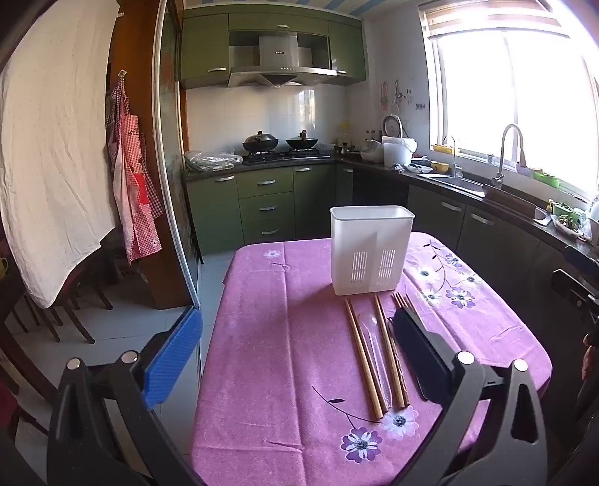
estimated depth of pixel (243, 308) = 0.4 meters.
distance camera to pixel (197, 142) = 1.9 meters.
pixel (307, 94) distance from viewpoint = 2.1 meters.
